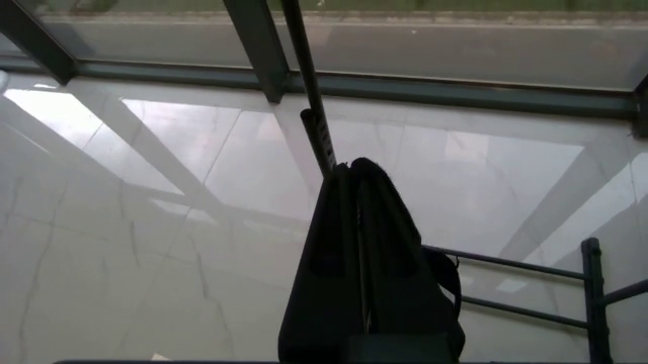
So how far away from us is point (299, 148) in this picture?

4.9ft.

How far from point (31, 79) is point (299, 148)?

6.4ft.

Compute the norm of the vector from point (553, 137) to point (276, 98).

3.9ft.

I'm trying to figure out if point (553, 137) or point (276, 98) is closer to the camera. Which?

Point (553, 137).

